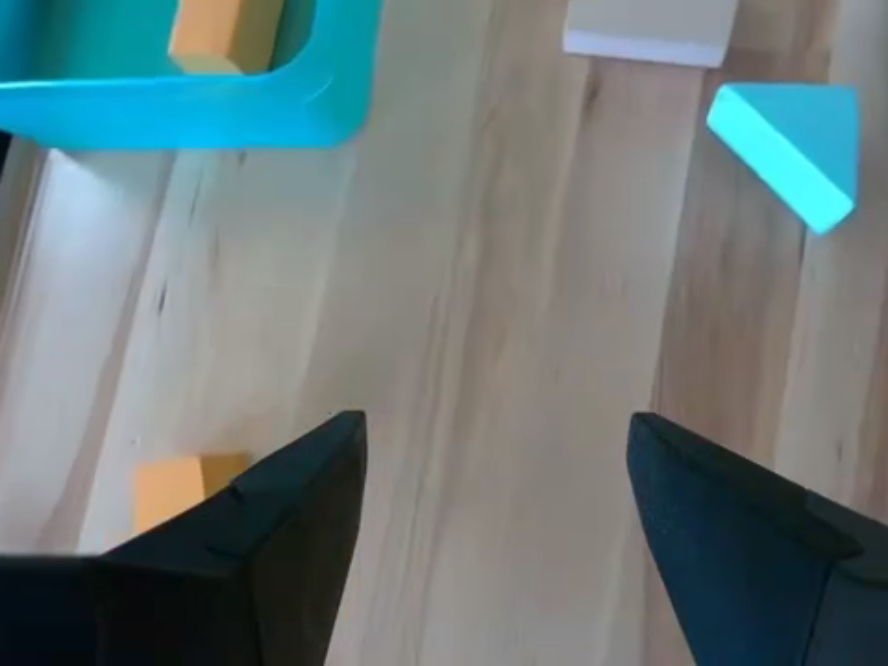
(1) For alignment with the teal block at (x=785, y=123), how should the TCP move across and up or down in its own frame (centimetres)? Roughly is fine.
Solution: right 10cm; up 6cm
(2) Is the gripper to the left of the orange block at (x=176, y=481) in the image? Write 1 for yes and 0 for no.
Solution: 0
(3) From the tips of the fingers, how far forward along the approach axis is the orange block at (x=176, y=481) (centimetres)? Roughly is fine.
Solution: roughly 9cm
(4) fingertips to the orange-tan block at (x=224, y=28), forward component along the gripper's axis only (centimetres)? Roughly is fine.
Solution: roughly 17cm
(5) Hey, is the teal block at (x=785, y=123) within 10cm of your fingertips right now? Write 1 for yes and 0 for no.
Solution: 0
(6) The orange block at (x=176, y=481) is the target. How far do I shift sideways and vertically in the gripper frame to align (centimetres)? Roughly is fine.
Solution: left 11cm; down 7cm
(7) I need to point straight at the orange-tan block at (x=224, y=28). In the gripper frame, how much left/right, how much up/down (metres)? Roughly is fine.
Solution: left 0.10m; up 0.09m
